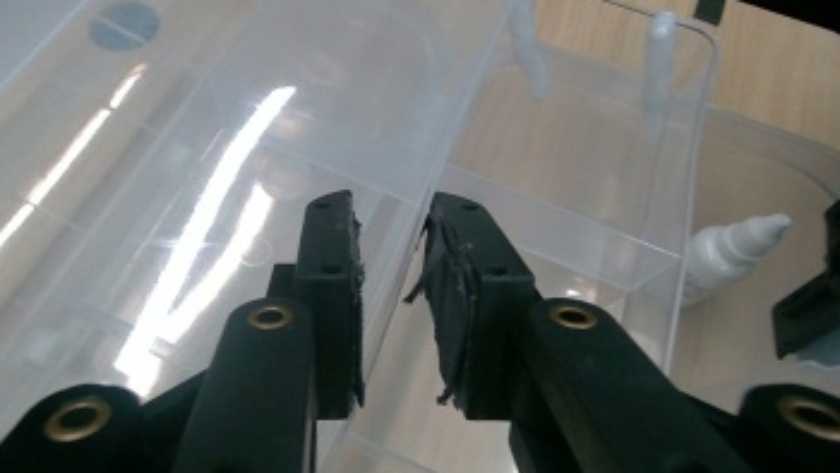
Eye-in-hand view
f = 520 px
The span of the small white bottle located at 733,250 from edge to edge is one inch.
